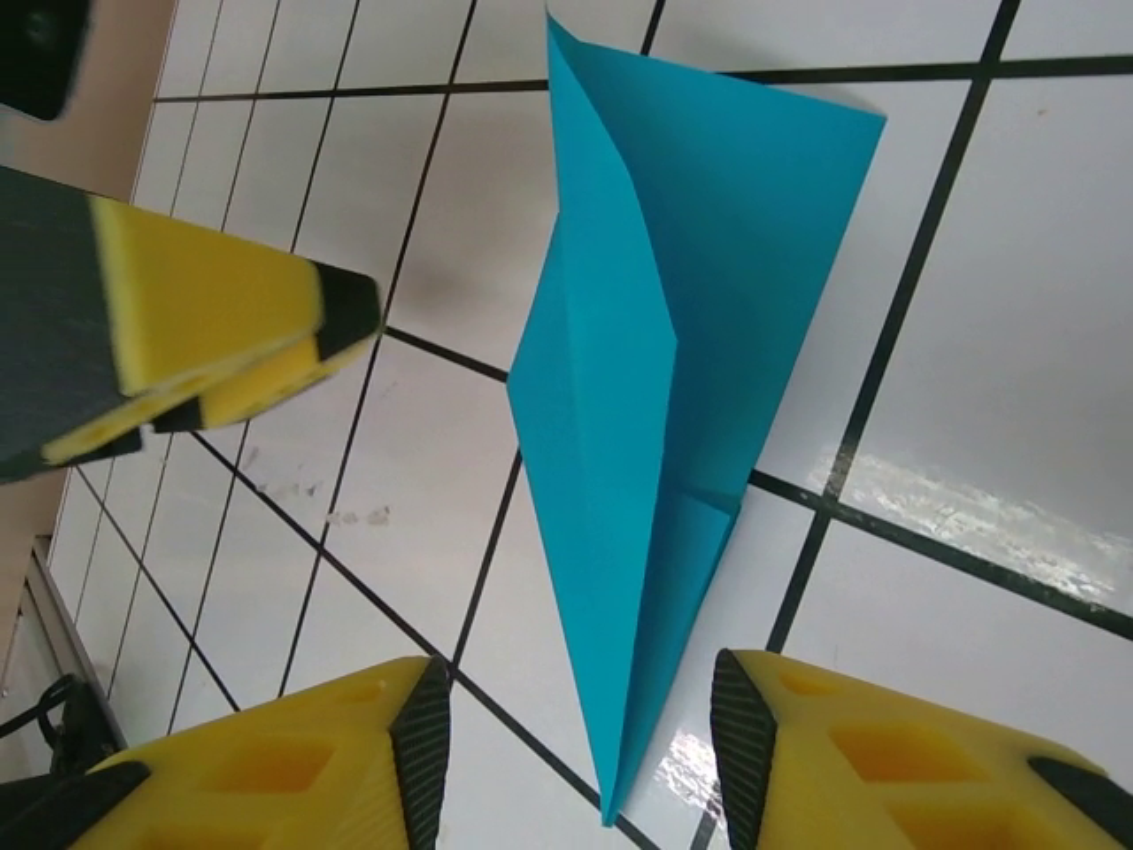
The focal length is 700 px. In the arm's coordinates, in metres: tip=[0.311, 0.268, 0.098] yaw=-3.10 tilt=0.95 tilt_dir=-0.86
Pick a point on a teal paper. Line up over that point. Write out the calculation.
Teal paper: at (710, 186)
Going straight down, the gripper lands at: (833, 647)
Gap right in the picture ≈ -0.011 m
Gap up in the picture ≈ 0.111 m
Picture right, in the arm's axes = (cos(yaw), sin(yaw)) = (cos(-3.10), sin(-3.10)) = (-0.999, -0.042)
Picture up, in the arm's axes = (-sin(yaw), cos(yaw)) = (0.042, -0.999)
Move = gap right * picture right + gap up * picture up = -0.011 * (-0.999, -0.042) + 0.111 * (0.042, -0.999) = (0.016, -0.110) m
New position = tip + move = (0.311, 0.268) + (0.016, -0.110) = (0.327, 0.158) m
Length of the move = sqrt(0.016^2 + (-0.110)^2) = 0.111 m
Lined up to begin with (within 0.02 m)? 0.111 >= 0.02, so no
